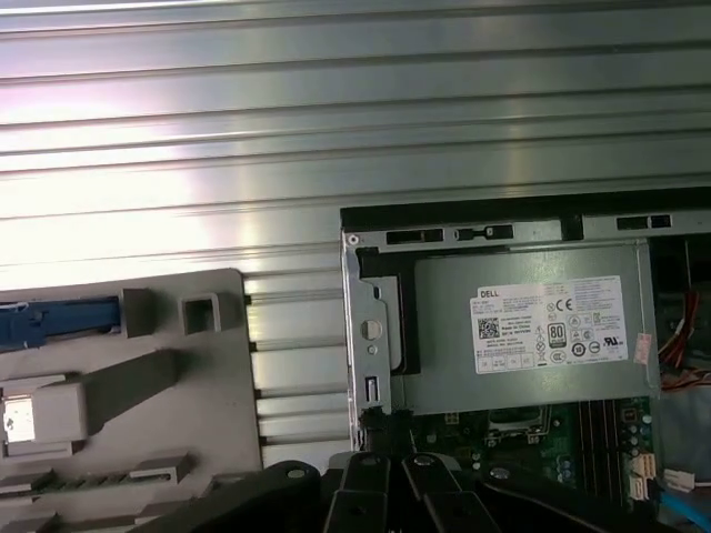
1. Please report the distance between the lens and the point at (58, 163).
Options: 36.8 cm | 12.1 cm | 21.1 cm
36.8 cm
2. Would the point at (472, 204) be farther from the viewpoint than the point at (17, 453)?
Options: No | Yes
No
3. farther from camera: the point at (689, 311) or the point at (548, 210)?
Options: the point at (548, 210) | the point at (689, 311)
the point at (689, 311)
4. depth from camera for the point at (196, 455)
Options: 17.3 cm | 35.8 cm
35.8 cm
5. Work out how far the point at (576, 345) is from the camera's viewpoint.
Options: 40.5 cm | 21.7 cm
21.7 cm
